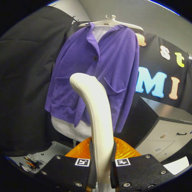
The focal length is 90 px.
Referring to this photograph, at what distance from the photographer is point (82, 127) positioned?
0.374 meters

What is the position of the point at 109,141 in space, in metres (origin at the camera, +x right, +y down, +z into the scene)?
(0.016, 0.065, 0.095)

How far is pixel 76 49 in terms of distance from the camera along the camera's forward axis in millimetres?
332

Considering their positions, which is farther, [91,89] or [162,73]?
[162,73]

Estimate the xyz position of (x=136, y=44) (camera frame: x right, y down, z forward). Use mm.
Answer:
(170, -262, 285)

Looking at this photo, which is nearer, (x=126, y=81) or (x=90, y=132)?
(x=126, y=81)

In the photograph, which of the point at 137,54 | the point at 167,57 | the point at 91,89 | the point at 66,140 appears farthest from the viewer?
the point at 66,140

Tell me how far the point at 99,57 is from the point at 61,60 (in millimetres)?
192

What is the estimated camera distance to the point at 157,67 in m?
0.705

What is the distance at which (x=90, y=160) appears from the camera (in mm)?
61

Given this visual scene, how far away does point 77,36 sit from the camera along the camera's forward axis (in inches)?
12.84

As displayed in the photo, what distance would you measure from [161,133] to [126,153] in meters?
0.359

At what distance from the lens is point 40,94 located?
0.714 m

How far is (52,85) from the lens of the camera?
40.1 cm

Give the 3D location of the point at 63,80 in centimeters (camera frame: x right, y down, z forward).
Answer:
(-14.4, -8.1, 36.0)

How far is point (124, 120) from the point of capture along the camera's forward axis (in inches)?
13.51

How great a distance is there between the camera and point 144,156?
0.055 meters

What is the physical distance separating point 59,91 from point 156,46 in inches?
43.90

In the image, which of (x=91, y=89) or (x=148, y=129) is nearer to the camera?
(x=91, y=89)

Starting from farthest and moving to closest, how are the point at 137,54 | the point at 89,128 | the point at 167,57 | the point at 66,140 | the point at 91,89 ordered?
the point at 66,140
the point at 167,57
the point at 89,128
the point at 137,54
the point at 91,89

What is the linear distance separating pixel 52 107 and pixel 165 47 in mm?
1353

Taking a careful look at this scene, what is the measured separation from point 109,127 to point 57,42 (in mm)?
1032

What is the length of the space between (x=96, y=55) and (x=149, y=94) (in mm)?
710
